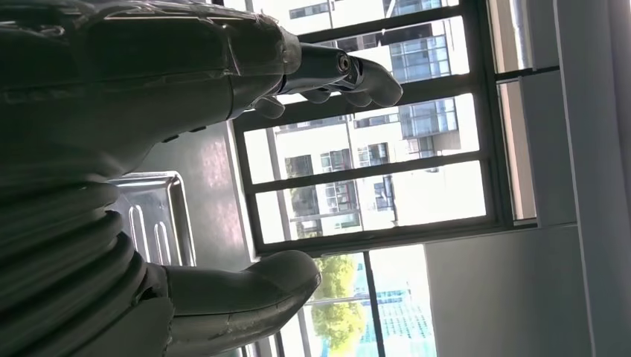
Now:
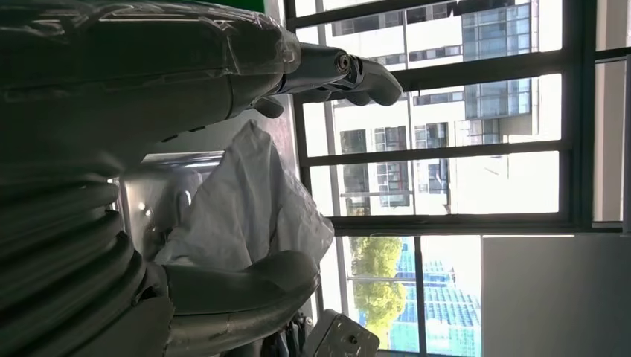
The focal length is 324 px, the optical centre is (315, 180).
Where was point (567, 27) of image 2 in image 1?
[471, 53]
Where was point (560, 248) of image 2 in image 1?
[493, 247]
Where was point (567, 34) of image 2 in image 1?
[472, 60]
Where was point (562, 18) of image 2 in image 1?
[467, 47]
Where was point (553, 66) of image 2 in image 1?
[466, 87]
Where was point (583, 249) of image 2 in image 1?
[511, 246]
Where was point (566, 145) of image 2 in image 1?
[484, 154]
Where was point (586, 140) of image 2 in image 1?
[500, 149]
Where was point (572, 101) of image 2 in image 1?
[485, 116]
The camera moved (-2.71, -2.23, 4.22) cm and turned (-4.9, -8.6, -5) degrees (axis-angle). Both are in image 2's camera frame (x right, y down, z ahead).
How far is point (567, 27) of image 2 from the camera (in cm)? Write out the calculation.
Same point in image 1: (471, 53)
Lens distortion: small
Corrected for the turn = (471, 53) rotated by (4.9, 8.6, 5) degrees = (558, 24)
Shift in x = 558 - 567 = -9 px, too small to triangulate
Estimated depth: about 181.4 cm
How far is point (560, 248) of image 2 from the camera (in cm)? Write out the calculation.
Same point in image 1: (493, 247)
Lens distortion: small
Corrected for the turn = (493, 247) rotated by (4.9, 8.6, 5) degrees = (552, 242)
Shift in x = 552 - 560 = -8 px, too small to triangulate
Estimated depth: about 190.6 cm
